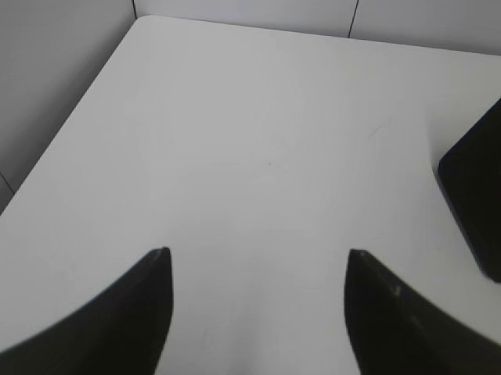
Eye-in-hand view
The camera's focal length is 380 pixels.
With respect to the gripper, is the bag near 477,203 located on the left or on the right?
Right
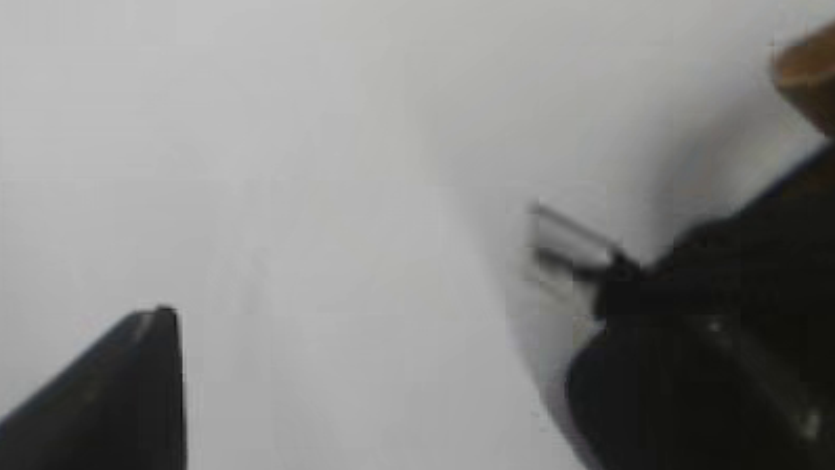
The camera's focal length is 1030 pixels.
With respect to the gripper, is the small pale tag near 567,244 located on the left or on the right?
Right
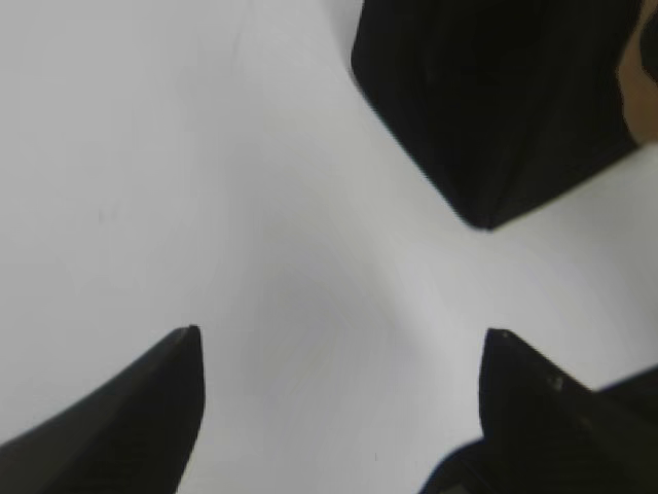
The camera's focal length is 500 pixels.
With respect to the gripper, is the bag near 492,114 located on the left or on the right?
Right
